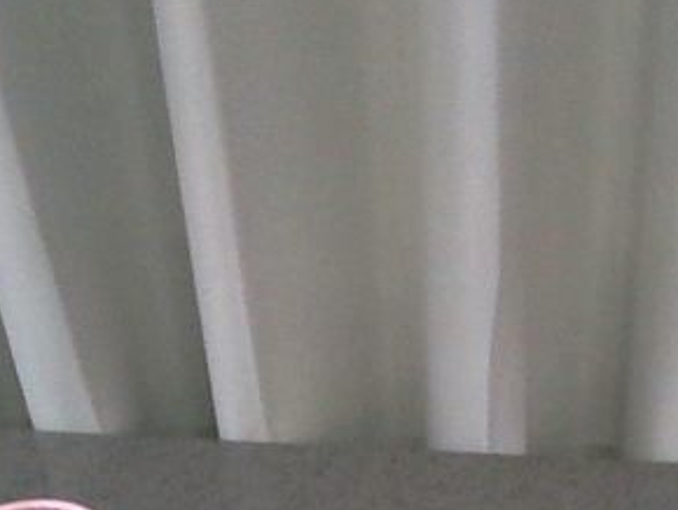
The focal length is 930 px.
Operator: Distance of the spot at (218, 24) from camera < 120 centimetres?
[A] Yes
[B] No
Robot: [A] Yes
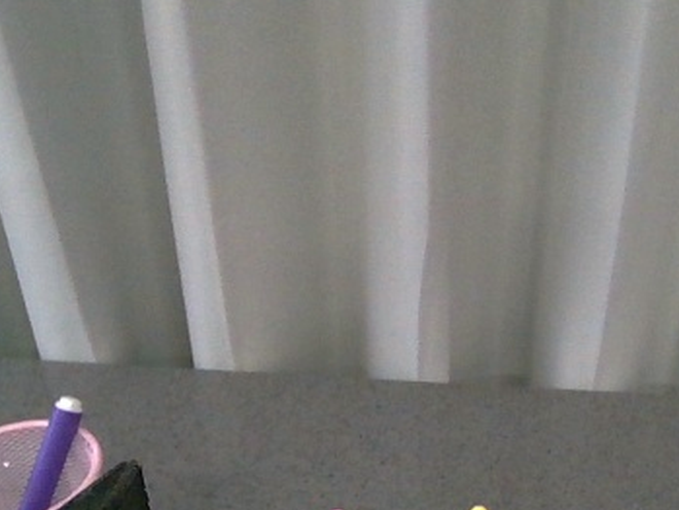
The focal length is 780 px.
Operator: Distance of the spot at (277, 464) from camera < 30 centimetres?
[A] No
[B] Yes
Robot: [A] No
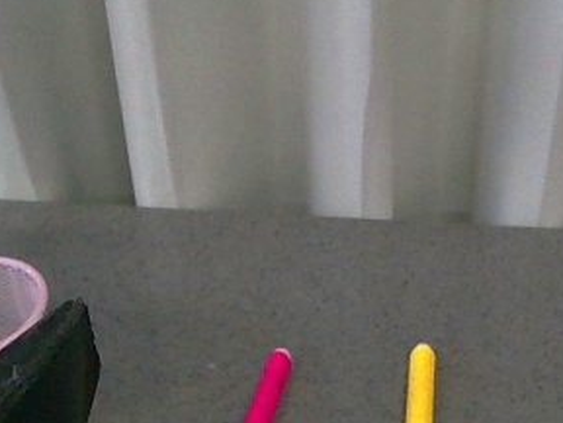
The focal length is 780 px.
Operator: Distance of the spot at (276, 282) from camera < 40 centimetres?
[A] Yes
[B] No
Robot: [B] No
